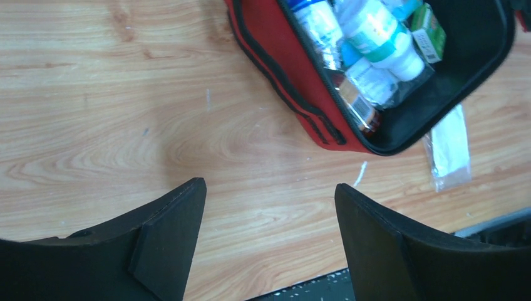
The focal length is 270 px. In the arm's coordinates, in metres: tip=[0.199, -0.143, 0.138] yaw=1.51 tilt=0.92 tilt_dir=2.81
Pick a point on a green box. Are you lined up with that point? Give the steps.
Green box: pixel (428, 32)
Spot straight below the gripper: (227, 170)
Gap right in the image ≈ 0.209 m
Gap up in the image ≈ 0.155 m
Image right, in the arm's axes = (cos(yaw), sin(yaw)) = (cos(1.51), sin(1.51)) = (0.061, 0.998)
Image up, in the arm's axes = (-sin(yaw), cos(yaw)) = (-0.998, 0.061)
Move = gap right × image right + gap up × image up = 0.209 × (0.061, 0.998) + 0.155 × (-0.998, 0.061) = (-0.142, 0.218) m
Target = tip + move = (0.199, -0.143) + (-0.142, 0.218) = (0.057, 0.075) m
Length of the move = √((-0.142)² + 0.218²) = 0.260 m
Lined up (within 0.02 m)? 0.260 ≥ 0.02, so no
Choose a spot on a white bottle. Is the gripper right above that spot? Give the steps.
White bottle: pixel (375, 31)
Spot straight below the gripper: (227, 170)
Gap right in the image ≈ 0.127 m
Gap up in the image ≈ 0.137 m
Image right, in the arm's axes = (cos(yaw), sin(yaw)) = (cos(1.51), sin(1.51)) = (0.061, 0.998)
Image up, in the arm's axes = (-sin(yaw), cos(yaw)) = (-0.998, 0.061)
Move = gap right × image right + gap up × image up = 0.127 × (0.061, 0.998) + 0.137 × (-0.998, 0.061) = (-0.129, 0.135) m
Target = tip + move = (0.199, -0.143) + (-0.129, 0.135) = (0.070, -0.008) m
Length of the move = √((-0.129)² + 0.135²) = 0.187 m
Lined up (within 0.02 m)? 0.187 ≥ 0.02, so no
